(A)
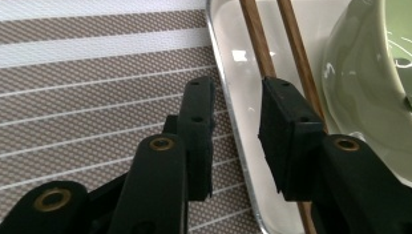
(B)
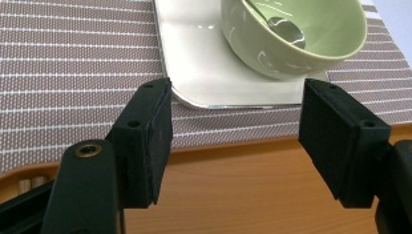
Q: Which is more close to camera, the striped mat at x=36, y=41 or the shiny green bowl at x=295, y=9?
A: striped mat
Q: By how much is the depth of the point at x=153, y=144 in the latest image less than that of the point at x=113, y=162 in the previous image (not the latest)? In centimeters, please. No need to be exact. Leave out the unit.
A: 5
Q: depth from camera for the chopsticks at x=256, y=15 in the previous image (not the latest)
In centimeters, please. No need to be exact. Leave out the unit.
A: 14
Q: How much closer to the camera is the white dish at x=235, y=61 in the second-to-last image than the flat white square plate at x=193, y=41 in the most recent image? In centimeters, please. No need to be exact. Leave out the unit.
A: 9
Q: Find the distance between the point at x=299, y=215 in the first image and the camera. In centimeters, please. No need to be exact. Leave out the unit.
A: 15
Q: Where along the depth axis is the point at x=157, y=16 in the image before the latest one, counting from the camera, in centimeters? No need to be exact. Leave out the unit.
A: 15
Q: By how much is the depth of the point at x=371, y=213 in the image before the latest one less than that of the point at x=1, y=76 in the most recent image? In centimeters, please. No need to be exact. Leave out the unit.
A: 13
